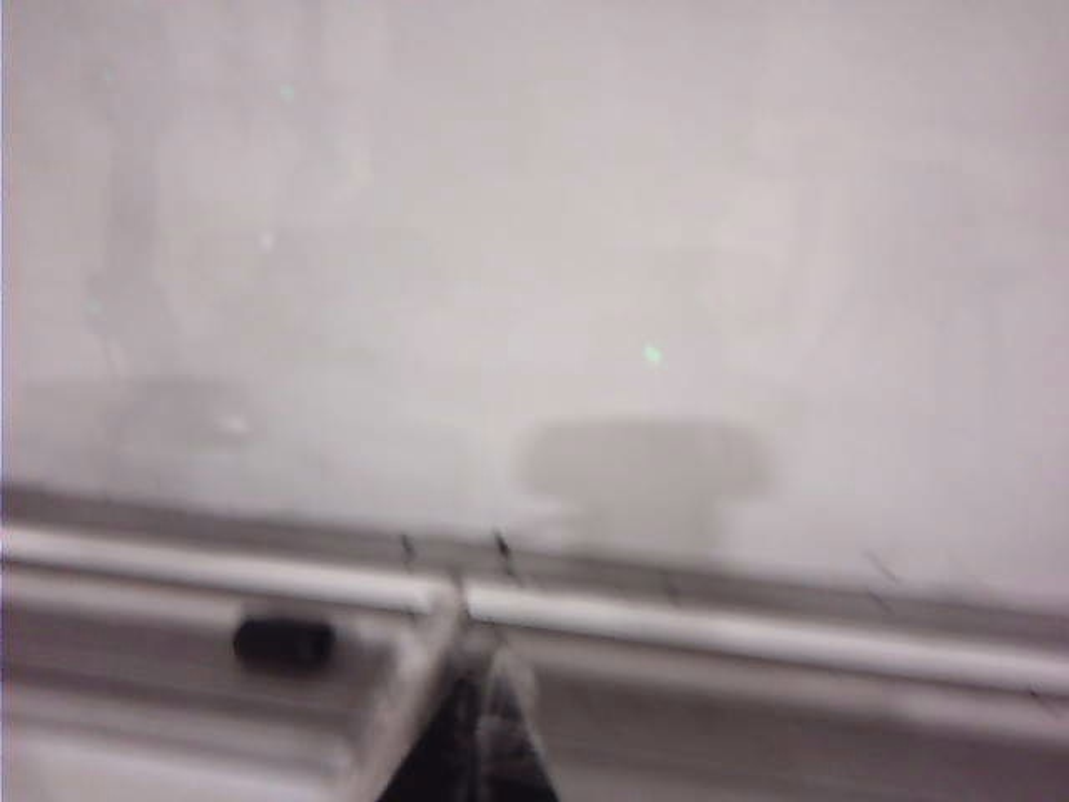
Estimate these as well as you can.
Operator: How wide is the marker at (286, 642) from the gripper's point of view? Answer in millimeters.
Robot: Something like 22 millimeters.
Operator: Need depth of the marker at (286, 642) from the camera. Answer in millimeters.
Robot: 286 millimeters.
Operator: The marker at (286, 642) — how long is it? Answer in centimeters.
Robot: close to 4 centimeters
